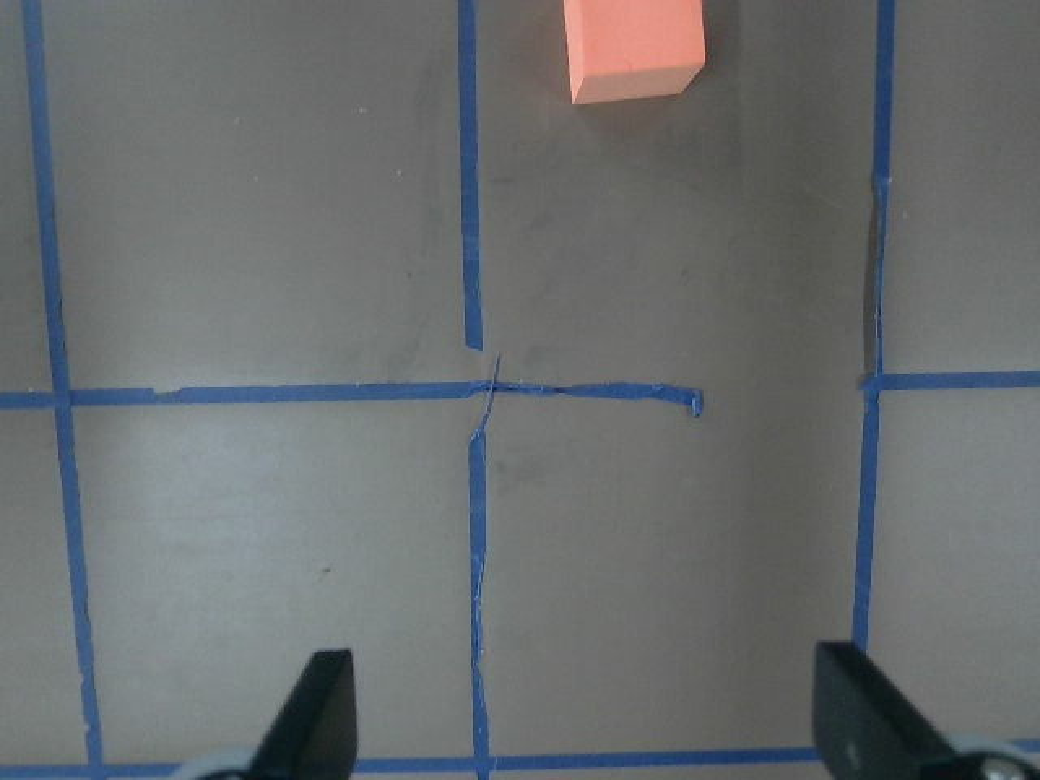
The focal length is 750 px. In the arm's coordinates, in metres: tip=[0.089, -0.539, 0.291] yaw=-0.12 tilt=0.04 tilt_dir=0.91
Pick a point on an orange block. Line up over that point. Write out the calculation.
Orange block: pixel (629, 47)
Where the gripper would land: (536, 455)
Error right in the image ≈ 0.046 m
Error up in the image ≈ 0.210 m
Image right, in the arm's axes = (cos(yaw), sin(yaw)) = (cos(-0.12), sin(-0.12)) = (0.993, -0.120)
Image up, in the arm's axes = (-sin(yaw), cos(yaw)) = (0.120, 0.993)
Move = error right × image right + error up × image up = 0.046 × (0.993, -0.120) + 0.210 × (0.120, 0.993) = (0.071, 0.203) m
Goal = tip + move = (0.089, -0.539) + (0.071, 0.203) = (0.160, -0.336) m
Length of the move = √(0.071² + 0.203²) = 0.215 m
Lined up before the move (within 0.02 m)? 0.215 ≥ 0.02, so no
